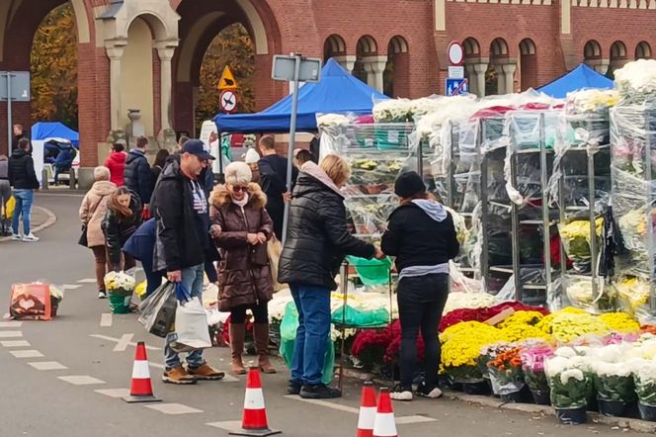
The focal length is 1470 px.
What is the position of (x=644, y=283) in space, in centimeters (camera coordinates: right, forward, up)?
(270, 1258, -55)

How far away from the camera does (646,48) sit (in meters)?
56.2

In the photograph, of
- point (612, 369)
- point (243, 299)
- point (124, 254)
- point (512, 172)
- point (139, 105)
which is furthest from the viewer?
point (139, 105)

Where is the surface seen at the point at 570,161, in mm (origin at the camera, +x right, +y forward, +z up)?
(2272, 13812, 532)

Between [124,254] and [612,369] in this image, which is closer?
[612,369]

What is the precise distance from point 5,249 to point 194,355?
14.2m

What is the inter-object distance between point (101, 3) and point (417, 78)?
12.5 metres

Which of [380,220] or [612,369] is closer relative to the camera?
[612,369]

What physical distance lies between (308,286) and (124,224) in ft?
23.8

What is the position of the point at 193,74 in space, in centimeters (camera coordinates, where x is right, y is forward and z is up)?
(-485, 5300, 517)

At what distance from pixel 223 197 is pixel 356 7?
35340 millimetres

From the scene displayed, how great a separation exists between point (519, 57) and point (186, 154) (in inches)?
1634

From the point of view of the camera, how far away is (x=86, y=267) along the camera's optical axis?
920 inches

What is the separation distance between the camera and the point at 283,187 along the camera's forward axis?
700 inches

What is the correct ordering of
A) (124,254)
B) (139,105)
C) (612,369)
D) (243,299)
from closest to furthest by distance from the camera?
1. (612,369)
2. (243,299)
3. (124,254)
4. (139,105)

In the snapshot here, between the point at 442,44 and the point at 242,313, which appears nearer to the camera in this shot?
the point at 242,313

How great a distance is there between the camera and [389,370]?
40.3 feet

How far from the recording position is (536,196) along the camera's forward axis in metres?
14.5

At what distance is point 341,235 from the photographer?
1134cm

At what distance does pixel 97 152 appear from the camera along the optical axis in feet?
135

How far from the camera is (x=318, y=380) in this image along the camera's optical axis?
37.7 ft

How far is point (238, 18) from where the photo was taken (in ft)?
167

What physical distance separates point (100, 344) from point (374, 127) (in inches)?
145
